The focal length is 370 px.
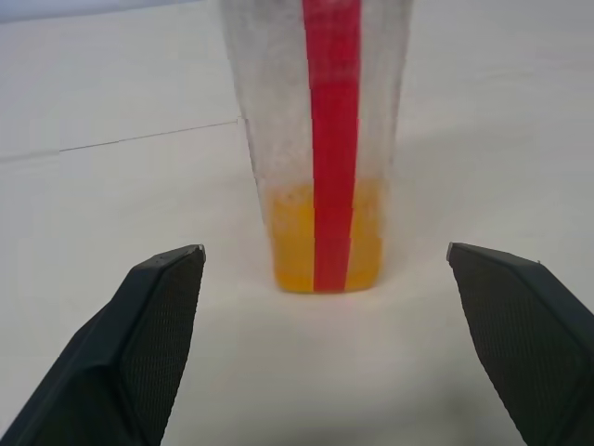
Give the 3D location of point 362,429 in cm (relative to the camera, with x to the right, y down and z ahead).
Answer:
(1.8, 5.7, 10.1)

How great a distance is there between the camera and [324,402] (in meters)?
0.108

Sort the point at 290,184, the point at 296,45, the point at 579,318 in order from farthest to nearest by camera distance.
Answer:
1. the point at 290,184
2. the point at 296,45
3. the point at 579,318

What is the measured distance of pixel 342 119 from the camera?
9.8 centimetres

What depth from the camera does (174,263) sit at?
0.081 metres

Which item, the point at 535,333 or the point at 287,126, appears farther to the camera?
the point at 287,126

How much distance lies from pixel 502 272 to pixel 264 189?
0.073 m

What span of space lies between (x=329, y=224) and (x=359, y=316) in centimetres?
3.5

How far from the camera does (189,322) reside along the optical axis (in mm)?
86

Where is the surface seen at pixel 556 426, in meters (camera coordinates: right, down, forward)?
(0.044, 0.034, 0.061)

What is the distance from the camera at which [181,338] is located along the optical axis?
0.081 metres

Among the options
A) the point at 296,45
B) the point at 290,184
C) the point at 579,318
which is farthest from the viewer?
the point at 290,184

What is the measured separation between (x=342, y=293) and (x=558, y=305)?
80mm

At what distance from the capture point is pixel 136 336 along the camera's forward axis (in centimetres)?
6.2

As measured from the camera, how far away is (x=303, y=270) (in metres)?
0.136

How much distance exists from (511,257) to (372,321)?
0.057m

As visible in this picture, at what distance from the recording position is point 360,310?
0.132 metres

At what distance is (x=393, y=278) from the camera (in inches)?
5.52

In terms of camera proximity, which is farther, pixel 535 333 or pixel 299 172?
pixel 299 172

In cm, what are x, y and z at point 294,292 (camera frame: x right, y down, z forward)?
(-0.1, 2.6, 14.1)

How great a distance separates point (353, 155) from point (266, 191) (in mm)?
31

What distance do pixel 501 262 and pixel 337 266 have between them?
63 millimetres

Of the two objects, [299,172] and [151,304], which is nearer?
[151,304]
